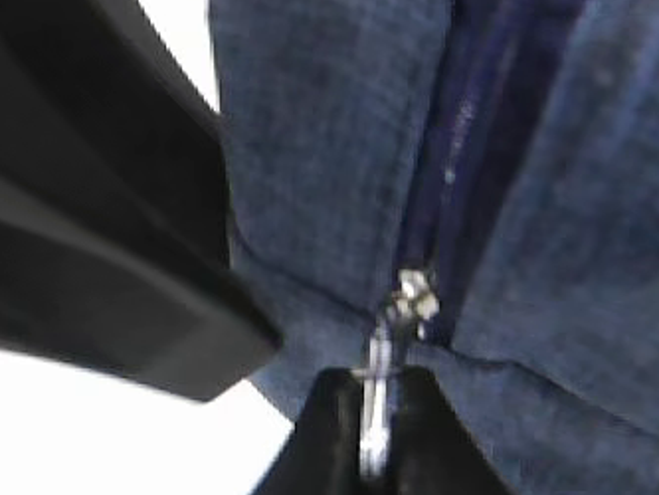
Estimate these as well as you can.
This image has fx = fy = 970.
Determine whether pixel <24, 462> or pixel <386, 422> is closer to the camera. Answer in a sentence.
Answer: Pixel <386, 422> is closest.
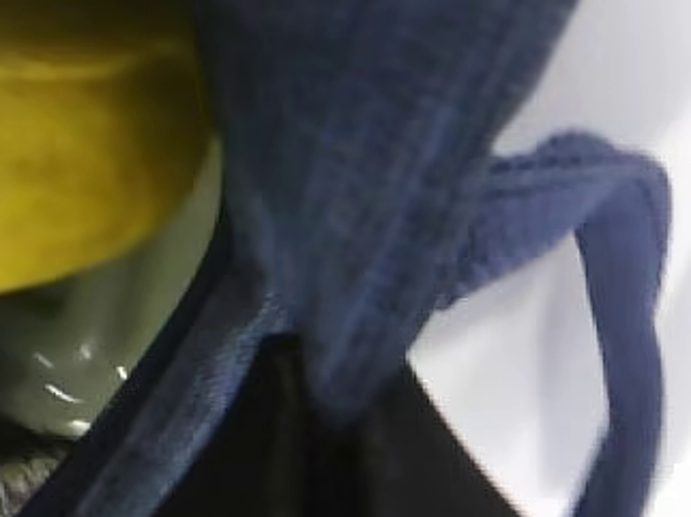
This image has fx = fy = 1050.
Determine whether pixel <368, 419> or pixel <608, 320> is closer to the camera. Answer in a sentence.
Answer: Pixel <368, 419> is closest.
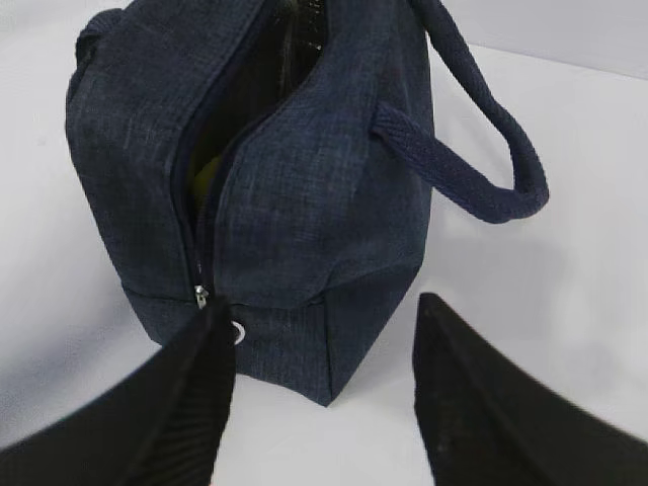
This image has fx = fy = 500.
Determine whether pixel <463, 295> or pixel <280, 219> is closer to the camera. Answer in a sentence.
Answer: Pixel <280, 219> is closest.
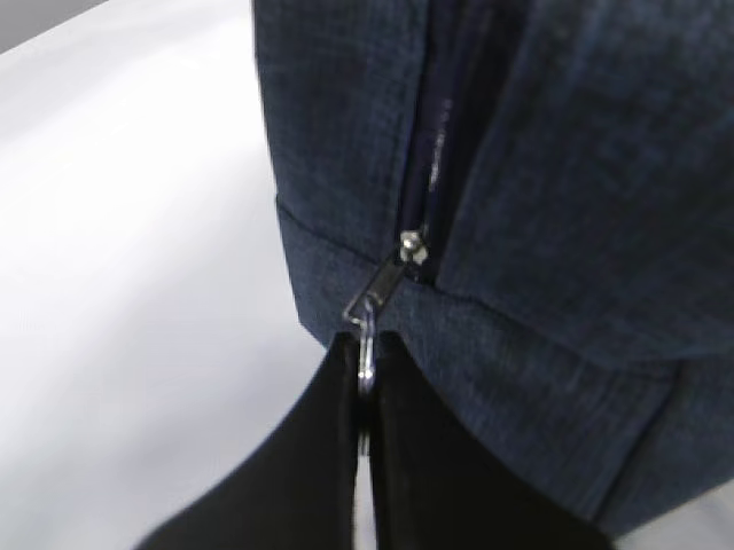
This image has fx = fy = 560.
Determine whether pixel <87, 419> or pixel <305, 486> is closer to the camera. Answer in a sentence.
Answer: Pixel <305, 486> is closest.
